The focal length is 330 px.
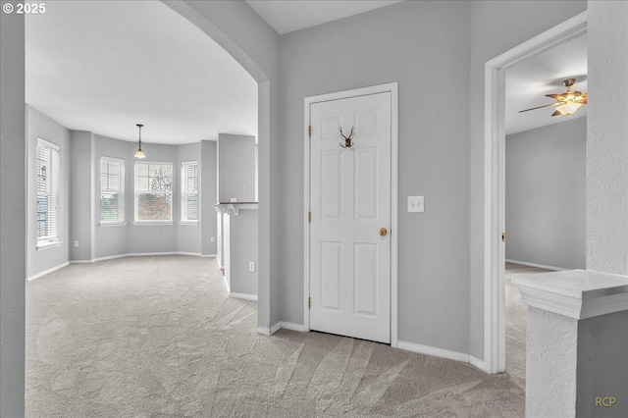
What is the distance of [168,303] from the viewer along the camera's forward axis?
3857 mm

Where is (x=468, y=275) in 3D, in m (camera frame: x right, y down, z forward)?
(1.12, 0.48, 2.38)

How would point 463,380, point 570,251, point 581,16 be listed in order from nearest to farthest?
1. point 581,16
2. point 463,380
3. point 570,251

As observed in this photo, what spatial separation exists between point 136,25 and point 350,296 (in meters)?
2.97

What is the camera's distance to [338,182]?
2816 mm

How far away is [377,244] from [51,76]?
4279mm

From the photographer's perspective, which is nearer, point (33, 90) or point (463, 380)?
point (463, 380)

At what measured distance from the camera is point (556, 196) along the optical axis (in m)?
5.92

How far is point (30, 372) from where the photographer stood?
87.6 inches

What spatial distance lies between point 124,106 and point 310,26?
3.67 metres

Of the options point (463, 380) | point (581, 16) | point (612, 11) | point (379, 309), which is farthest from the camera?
point (379, 309)

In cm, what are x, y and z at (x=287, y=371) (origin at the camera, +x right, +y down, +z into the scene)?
(-18, 111, 224)

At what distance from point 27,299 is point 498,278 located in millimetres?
5165

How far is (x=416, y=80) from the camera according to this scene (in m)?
2.54

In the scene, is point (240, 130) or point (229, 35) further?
point (240, 130)

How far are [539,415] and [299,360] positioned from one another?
71.0 inches

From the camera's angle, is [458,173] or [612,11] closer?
[612,11]

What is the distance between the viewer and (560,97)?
3812mm

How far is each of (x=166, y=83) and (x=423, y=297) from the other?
3949 millimetres

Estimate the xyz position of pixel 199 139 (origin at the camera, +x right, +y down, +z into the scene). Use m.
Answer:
(-2.67, -1.61, 7.64)

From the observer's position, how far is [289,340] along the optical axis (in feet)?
9.03

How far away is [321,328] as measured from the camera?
290 centimetres

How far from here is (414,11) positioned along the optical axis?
2.54 meters
